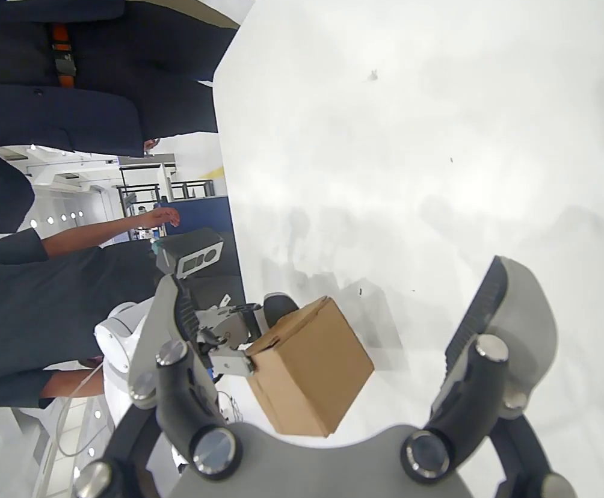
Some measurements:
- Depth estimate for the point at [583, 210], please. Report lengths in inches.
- about 5.3in
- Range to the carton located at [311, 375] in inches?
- about 9.3in
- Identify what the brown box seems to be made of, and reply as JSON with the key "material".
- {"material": "cardboard"}
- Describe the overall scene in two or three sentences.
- A gripper with two dark fingers reaches over a white surface, where a brown box sits close to another robotic gripper. People in dark clothing stand along the left side of the view, which appears turned sideways. Behind them is a bright indoor space with lights and railings.
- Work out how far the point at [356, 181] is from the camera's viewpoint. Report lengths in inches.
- about 11.2in
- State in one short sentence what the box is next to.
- The box is next to a robotic gripper.
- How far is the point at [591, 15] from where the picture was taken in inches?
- about 4.5in
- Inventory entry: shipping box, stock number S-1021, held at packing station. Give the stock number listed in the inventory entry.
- S-1021
